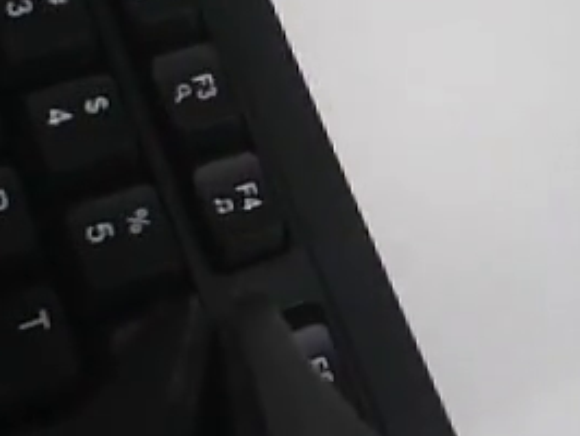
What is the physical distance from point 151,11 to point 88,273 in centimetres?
4.4

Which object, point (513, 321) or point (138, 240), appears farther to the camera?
point (513, 321)

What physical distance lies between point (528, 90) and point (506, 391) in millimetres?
58

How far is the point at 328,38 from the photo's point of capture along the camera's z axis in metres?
0.203

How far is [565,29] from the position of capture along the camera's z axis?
21.9 centimetres

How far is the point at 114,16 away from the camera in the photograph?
170 mm

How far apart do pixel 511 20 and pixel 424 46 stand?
20 mm

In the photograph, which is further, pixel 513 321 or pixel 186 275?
pixel 513 321

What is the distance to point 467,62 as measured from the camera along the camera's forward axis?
0.211 m

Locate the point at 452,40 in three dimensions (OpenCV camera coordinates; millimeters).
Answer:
(32, -35, 211)

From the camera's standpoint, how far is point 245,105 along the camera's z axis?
17.1 centimetres

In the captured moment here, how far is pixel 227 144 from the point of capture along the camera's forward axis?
0.168 m

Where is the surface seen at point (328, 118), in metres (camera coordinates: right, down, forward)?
(0.007, -0.018, 0.199)

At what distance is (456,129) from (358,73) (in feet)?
0.070

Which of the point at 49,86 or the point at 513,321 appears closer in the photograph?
the point at 49,86

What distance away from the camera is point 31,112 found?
0.523 ft

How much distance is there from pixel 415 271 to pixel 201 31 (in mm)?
59

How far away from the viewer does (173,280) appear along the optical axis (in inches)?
6.33

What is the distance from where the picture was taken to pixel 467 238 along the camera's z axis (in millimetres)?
201

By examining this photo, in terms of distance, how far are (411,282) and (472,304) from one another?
12 millimetres

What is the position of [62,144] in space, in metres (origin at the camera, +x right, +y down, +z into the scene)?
(-0.034, -0.011, 0.160)
